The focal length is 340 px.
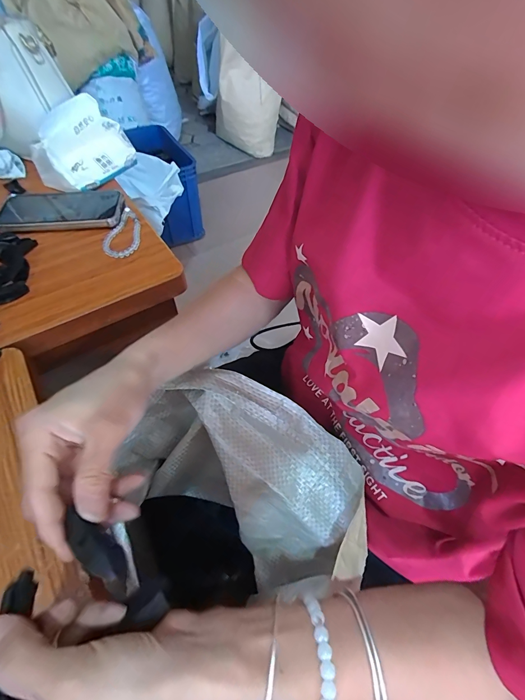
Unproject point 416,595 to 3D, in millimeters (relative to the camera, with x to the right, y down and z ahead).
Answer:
(100, 160, 220)

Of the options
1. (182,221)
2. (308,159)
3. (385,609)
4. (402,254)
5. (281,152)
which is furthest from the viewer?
(281,152)

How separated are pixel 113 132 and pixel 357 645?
0.697m

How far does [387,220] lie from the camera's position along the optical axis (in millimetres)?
185

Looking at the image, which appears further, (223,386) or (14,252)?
(14,252)

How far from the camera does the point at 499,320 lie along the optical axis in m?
0.149

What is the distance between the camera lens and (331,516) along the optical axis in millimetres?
334

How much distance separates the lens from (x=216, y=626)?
183 mm

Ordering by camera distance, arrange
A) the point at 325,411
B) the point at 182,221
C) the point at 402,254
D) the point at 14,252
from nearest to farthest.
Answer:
1. the point at 402,254
2. the point at 325,411
3. the point at 14,252
4. the point at 182,221

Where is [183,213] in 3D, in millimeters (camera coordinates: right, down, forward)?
(-296, -512, 1273)

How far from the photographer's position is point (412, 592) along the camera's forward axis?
22.4 centimetres

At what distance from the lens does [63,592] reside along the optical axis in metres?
0.239

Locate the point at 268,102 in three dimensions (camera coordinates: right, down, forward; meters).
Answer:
(0.030, -1.241, 1.695)

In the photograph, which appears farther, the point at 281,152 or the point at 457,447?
the point at 281,152

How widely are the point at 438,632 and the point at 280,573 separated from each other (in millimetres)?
214

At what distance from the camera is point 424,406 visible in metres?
0.191

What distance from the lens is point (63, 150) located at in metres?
0.507

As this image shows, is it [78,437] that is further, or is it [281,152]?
[281,152]

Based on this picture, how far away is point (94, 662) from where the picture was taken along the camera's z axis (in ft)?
0.480

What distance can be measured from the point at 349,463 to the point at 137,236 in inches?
15.51

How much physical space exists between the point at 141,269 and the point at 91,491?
1.020ft

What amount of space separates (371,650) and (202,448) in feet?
0.881

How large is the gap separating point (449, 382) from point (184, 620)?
192 mm
